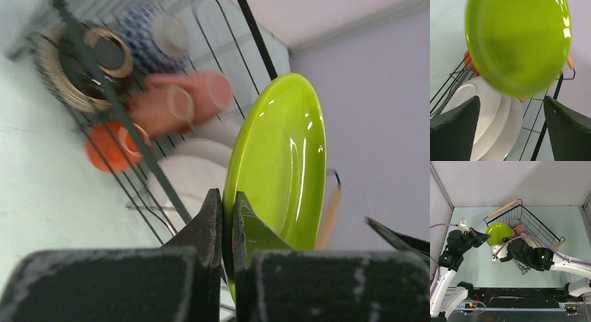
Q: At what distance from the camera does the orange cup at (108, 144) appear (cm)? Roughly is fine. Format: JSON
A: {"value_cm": 34}
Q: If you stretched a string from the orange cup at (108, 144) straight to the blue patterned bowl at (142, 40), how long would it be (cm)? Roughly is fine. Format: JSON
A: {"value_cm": 17}
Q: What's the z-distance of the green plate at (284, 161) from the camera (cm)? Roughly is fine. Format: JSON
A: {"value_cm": 21}
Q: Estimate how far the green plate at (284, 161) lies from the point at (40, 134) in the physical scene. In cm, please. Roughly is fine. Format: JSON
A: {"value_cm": 29}
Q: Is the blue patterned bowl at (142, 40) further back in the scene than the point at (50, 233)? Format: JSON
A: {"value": true}
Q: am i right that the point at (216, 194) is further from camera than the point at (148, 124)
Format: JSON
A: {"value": false}
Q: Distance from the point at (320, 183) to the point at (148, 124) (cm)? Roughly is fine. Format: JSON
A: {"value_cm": 23}
